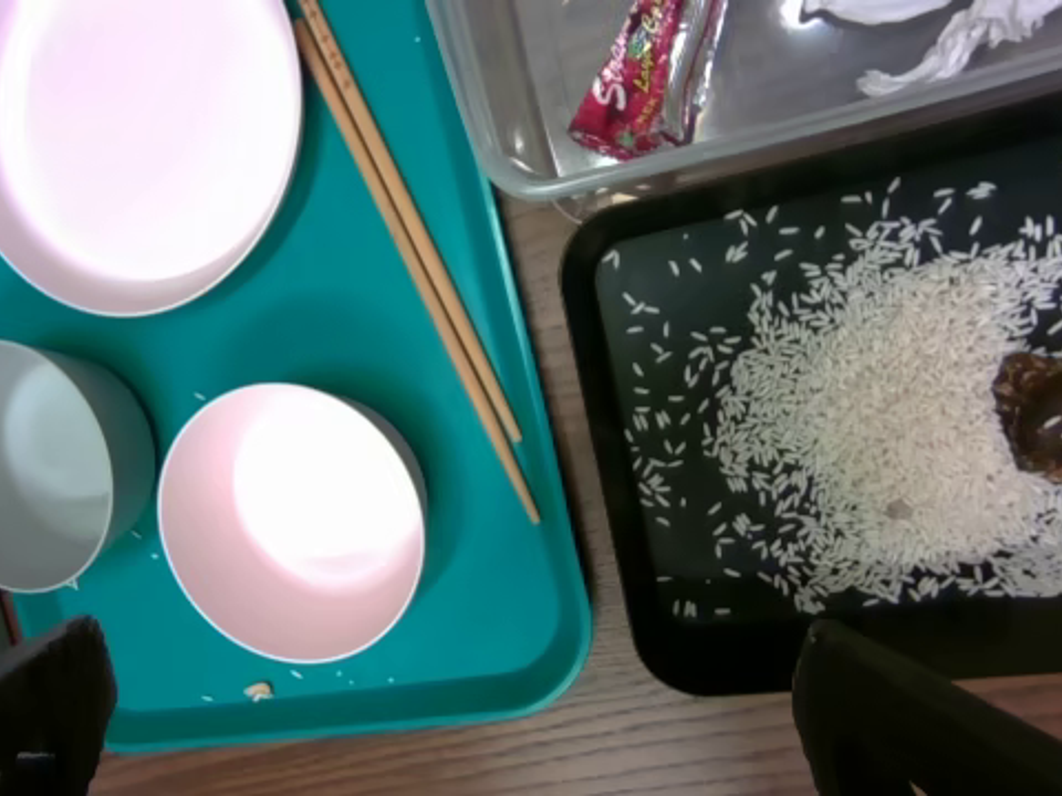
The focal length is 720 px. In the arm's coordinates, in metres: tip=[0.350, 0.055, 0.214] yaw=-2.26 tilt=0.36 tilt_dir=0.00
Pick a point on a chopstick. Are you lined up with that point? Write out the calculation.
Chopstick: at (310, 54)
Where the gripper would land: (572, 403)
Offset right in the image ≈ -0.115 m
Offset up in the image ≈ 0.145 m
Image right, in the arm's axes = (cos(yaw), sin(yaw)) = (cos(-2.26), sin(-2.26)) = (-0.636, -0.772)
Image up, in the arm's axes = (-sin(yaw), cos(yaw)) = (0.772, -0.636)
Move = offset right × image right + offset up × image up = -0.115 × (-0.636, -0.772) + 0.145 × (0.772, -0.636) = (0.185, -0.003) m
New position = tip + move = (0.350, 0.055) + (0.185, -0.003) = (0.535, 0.052) m
Distance to move = √(0.185² + (-0.003)²) = 0.185 m
Lined up (within 0.02 m)? 0.185 ≥ 0.02, so no
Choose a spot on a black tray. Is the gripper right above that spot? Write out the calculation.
Black tray: at (979, 637)
Where the gripper would land: (572, 403)
Offset right in the image ≈ 0.156 m
Offset up in the image ≈ -0.081 m
Image right, in the arm's axes = (cos(yaw), sin(yaw)) = (cos(-2.26), sin(-2.26)) = (-0.636, -0.772)
Image up, in the arm's axes = (-sin(yaw), cos(yaw)) = (0.772, -0.636)
Move = offset right × image right + offset up × image up = 0.156 × (-0.636, -0.772) + (-0.081) × (0.772, -0.636) = (-0.162, -0.069) m
New position = tip + move = (0.350, 0.055) + (-0.162, -0.069) = (0.188, -0.014) m
Distance to move = √((-0.162)² + (-0.069)²) = 0.176 m
Lined up (within 0.02 m)? 0.176 ≥ 0.02, so no
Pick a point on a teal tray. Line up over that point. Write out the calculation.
Teal tray: at (310, 319)
Where the gripper would land: (572, 403)
Offset right in the image ≈ -0.119 m
Offset up in the image ≈ 0.033 m
Image right, in the arm's axes = (cos(yaw), sin(yaw)) = (cos(-2.26), sin(-2.26)) = (-0.636, -0.772)
Image up, in the arm's axes = (-sin(yaw), cos(yaw)) = (0.772, -0.636)
Move = offset right × image right + offset up × image up = -0.119 × (-0.636, -0.772) + 0.033 × (0.772, -0.636) = (0.101, 0.071) m
New position = tip + move = (0.350, 0.055) + (0.101, 0.071) = (0.451, 0.126) m
Distance to move = √(0.101² + 0.071²) = 0.123 m
Lined up before moving (within 0.02 m)? 0.123 ≥ 0.02, so no
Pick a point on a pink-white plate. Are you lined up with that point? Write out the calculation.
Pink-white plate: at (125, 100)
Where the gripper would land: (572, 403)
Offset right in the image ≈ -0.212 m
Offset up in the image ≈ 0.133 m
Image right, in the arm's axes = (cos(yaw), sin(yaw)) = (cos(-2.26), sin(-2.26)) = (-0.636, -0.772)
Image up, in the arm's axes = (-sin(yaw), cos(yaw)) = (0.772, -0.636)
Move = offset right × image right + offset up × image up = -0.212 × (-0.636, -0.772) + 0.133 × (0.772, -0.636) = (0.238, 0.079) m
New position = tip + move = (0.350, 0.055) + (0.238, 0.079) = (0.588, 0.134) m
Distance to move = √(0.238² + 0.079²) = 0.251 m
Lined up (within 0.02 m)? 0.251 ≥ 0.02, so no
